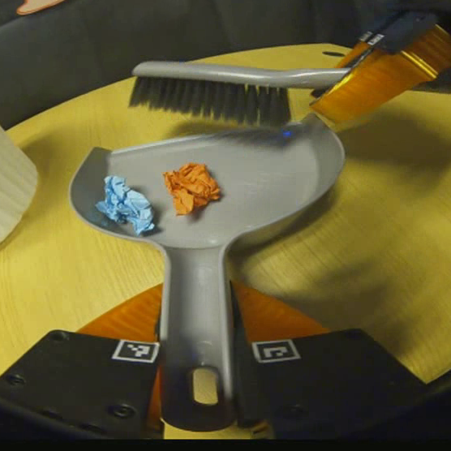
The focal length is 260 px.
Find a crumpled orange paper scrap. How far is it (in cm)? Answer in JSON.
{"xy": [191, 186], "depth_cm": 20.0}
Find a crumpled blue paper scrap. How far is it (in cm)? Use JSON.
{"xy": [125, 204], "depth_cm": 20.0}
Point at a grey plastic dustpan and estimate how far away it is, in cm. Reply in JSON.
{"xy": [254, 183], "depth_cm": 20.9}
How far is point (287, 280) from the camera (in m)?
0.157
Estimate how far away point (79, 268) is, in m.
0.186
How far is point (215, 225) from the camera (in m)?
0.188
